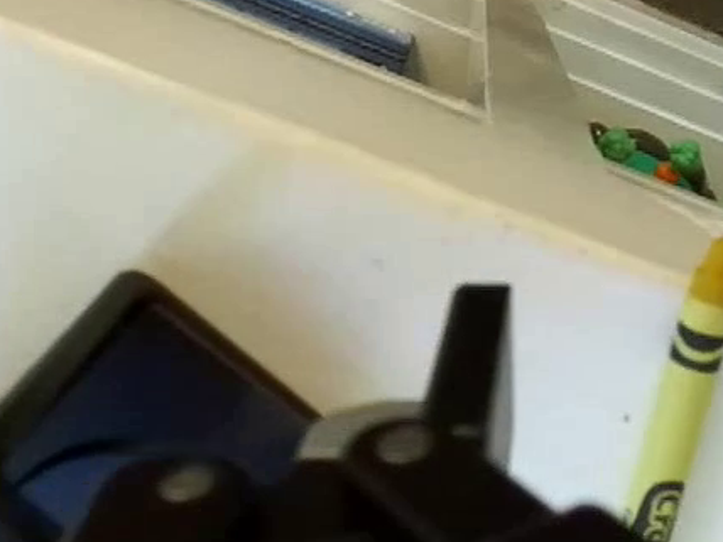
Relative to the camera, the yellow crayon near 686,385 sits at a depth of 20 cm.
From the viewpoint of this photo, pixel 159,476 is 11 cm away.
The distance from the camera to pixel 252,81 is 21 cm.
Along the camera's viewing axis, pixel 250,367 is 20 cm out.
Given pixel 139,335 and pixel 627,5, the farther one from the lens is pixel 627,5.
